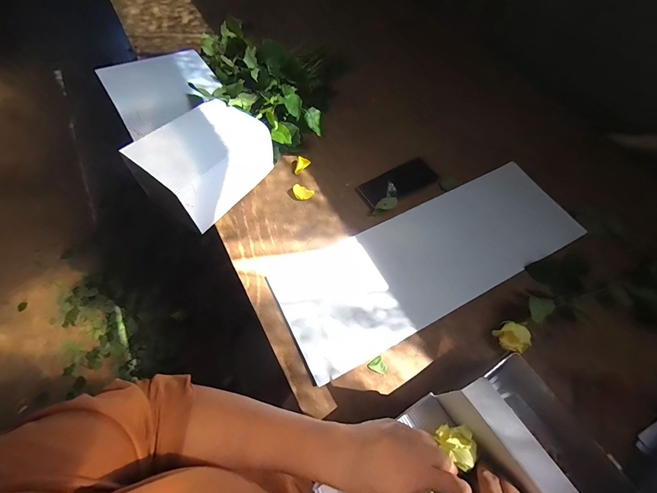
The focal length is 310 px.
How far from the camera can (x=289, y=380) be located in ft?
1.593

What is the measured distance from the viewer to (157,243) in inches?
62.75

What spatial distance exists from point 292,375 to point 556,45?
1020 millimetres

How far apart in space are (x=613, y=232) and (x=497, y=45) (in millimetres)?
572

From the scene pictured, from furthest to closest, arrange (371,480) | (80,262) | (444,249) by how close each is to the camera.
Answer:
(80,262), (444,249), (371,480)

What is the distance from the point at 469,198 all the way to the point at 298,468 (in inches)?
22.32

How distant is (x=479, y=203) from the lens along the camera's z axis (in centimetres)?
63.0

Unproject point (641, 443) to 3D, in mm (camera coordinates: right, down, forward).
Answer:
(431, 271, 422)

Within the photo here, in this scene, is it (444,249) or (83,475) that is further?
(444,249)

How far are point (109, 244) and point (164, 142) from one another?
4.293 feet

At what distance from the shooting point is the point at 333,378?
1.574 ft

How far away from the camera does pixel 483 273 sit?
23.67 inches

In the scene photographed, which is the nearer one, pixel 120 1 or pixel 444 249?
pixel 444 249

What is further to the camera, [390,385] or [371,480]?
[390,385]

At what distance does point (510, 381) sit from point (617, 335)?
0.725 feet

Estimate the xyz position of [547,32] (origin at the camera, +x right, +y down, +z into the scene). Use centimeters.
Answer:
(56.3, -55.0, 78.9)

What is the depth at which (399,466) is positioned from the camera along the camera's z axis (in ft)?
0.881

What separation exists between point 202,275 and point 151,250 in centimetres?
34.1

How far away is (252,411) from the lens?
0.933 ft

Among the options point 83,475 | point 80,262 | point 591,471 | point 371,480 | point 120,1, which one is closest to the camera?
point 83,475

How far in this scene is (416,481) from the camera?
0.269 metres

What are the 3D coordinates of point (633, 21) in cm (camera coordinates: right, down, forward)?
(71.5, -52.7, 71.9)

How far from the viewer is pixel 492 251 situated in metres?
0.604
